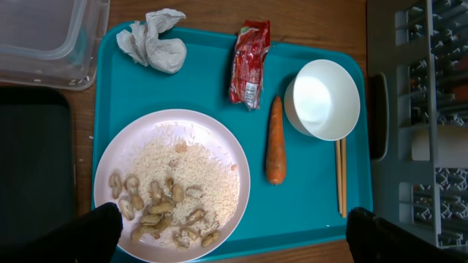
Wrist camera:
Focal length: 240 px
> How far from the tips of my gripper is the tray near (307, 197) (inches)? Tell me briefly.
Roughly 12.1 in.
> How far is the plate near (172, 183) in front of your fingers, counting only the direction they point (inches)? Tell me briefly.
It's 6.5 in.
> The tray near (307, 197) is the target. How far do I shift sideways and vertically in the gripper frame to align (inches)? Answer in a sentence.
It's 4.5 in right and 7.2 in down in the gripper's frame.
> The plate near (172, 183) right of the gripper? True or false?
false
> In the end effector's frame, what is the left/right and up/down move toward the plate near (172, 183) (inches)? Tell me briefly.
Shift 3.0 in left and 4.5 in down.
